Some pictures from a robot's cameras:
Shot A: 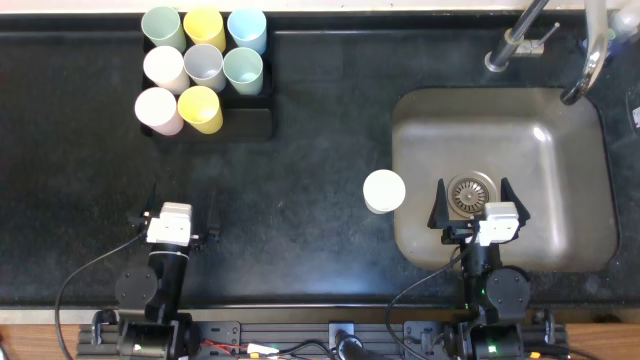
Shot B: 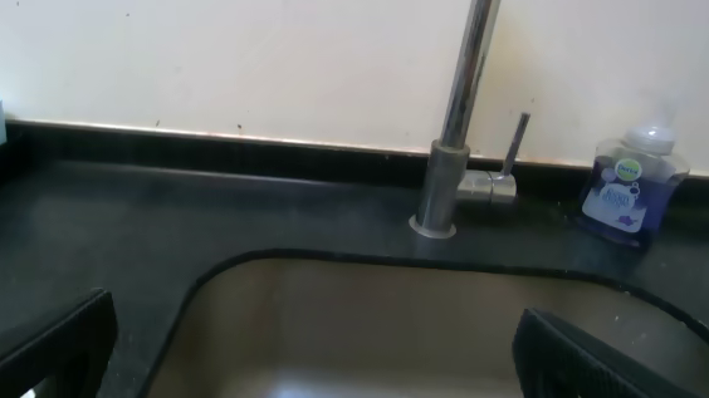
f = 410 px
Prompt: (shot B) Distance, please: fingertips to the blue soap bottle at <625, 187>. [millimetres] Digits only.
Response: 432

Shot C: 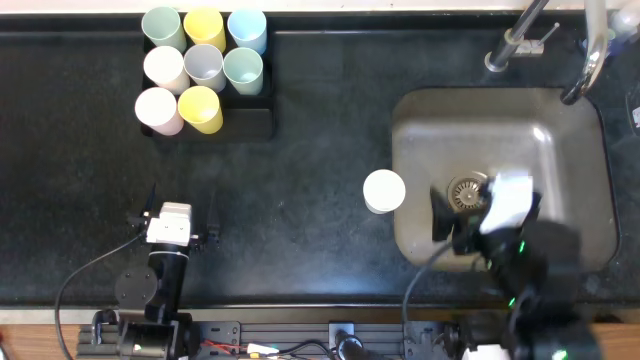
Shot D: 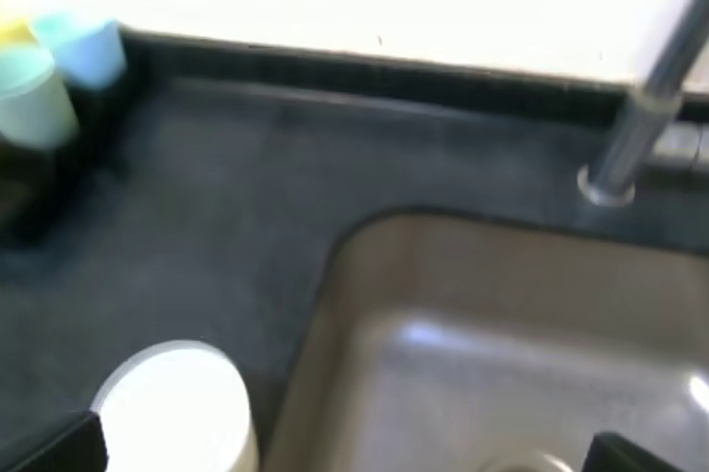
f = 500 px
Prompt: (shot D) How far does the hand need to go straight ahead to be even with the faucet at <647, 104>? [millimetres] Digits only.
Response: 302

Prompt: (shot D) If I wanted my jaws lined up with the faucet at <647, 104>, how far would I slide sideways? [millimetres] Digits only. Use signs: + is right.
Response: 212

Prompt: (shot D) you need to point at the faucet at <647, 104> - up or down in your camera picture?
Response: up

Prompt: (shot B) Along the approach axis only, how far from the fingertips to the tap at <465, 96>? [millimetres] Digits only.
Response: 280

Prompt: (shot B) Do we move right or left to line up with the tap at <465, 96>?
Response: right

